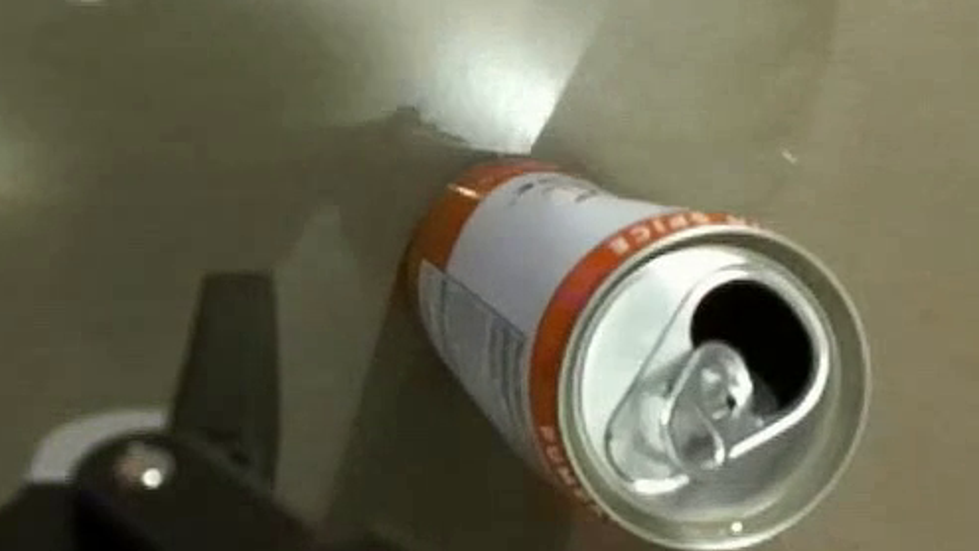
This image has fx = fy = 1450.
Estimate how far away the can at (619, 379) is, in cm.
24.2
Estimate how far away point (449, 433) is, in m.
0.364
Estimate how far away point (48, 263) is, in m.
0.343
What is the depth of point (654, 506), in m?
0.239
